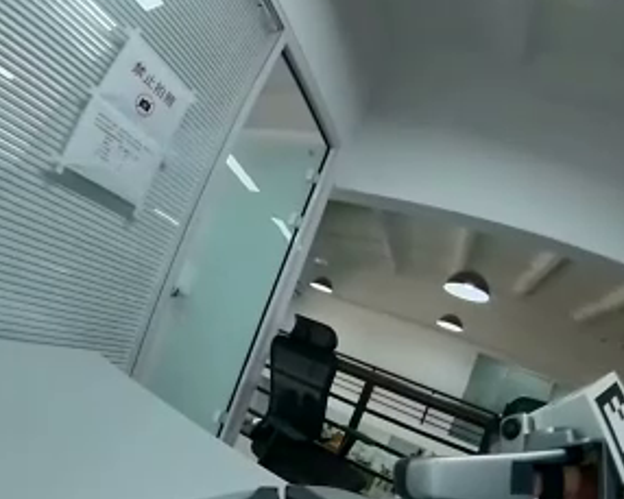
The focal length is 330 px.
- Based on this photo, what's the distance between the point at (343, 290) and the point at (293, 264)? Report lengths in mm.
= 3100
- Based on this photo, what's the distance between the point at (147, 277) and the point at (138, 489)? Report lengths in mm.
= 917
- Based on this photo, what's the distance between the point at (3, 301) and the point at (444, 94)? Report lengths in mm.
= 2959
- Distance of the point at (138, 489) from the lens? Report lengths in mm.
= 364
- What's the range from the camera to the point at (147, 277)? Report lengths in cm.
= 116.6
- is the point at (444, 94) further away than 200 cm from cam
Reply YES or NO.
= YES
